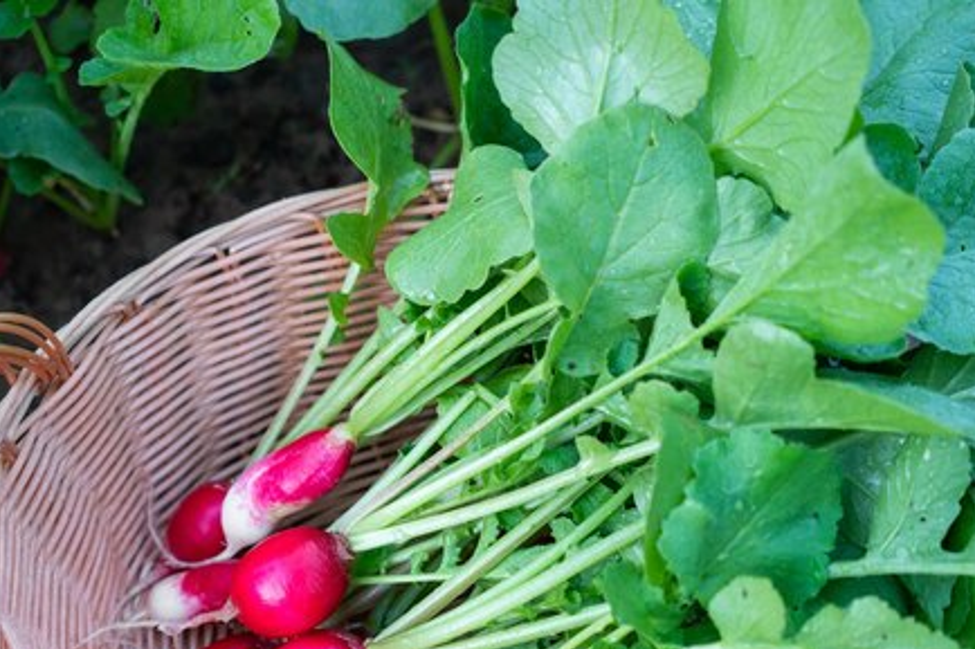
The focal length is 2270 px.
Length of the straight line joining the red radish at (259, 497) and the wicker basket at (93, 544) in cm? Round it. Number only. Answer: 7
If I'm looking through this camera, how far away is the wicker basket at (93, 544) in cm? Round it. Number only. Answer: 88
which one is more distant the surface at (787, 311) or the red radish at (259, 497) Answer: red radish at (259, 497)
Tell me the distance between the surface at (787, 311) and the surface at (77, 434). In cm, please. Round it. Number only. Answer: 30
